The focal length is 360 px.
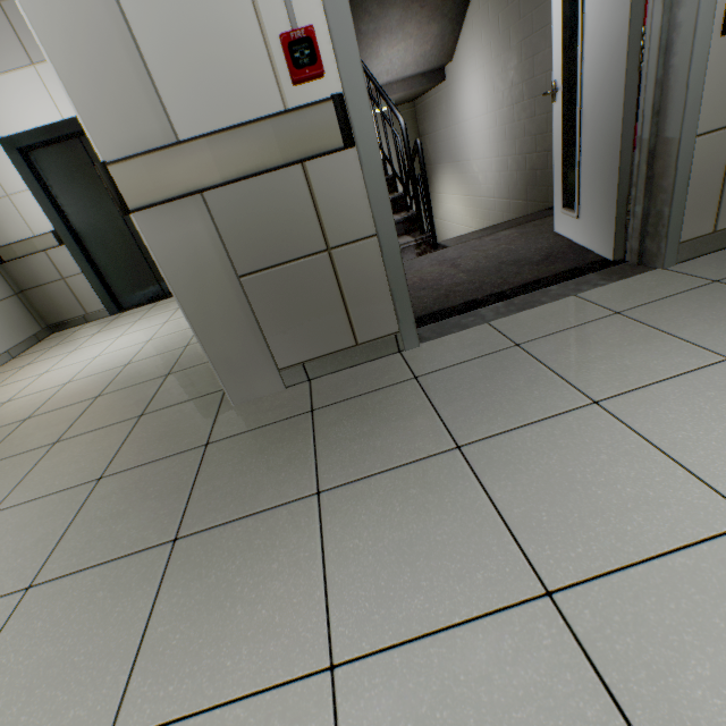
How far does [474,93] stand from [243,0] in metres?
4.51

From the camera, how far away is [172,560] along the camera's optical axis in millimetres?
1143

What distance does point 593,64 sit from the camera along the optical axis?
201cm

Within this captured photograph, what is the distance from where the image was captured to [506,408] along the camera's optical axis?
4.41 feet

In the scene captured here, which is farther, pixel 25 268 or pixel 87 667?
pixel 25 268

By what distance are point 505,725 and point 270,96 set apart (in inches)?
74.9

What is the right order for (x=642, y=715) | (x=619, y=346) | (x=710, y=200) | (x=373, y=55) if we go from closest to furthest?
1. (x=642, y=715)
2. (x=619, y=346)
3. (x=710, y=200)
4. (x=373, y=55)

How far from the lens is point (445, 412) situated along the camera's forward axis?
4.65ft

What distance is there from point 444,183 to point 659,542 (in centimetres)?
684

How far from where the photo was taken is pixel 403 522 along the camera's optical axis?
105 cm

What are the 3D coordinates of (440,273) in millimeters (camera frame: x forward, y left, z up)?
(2859, -612, 701)

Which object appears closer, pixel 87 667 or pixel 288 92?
pixel 87 667

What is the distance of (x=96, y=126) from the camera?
4.29 feet

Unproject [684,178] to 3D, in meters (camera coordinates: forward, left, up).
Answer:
(1.76, -1.56, 0.89)

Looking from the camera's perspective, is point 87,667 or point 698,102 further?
point 698,102

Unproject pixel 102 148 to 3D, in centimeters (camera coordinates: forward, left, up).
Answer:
(134, 96, 79)

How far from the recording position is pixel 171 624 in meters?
0.96

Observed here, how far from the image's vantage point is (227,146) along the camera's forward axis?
138cm

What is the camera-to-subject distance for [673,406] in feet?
3.78

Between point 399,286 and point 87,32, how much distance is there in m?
1.42

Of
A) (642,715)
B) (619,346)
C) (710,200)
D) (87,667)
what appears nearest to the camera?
(642,715)

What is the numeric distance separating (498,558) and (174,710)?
31.6 inches

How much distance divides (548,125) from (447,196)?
122 inches
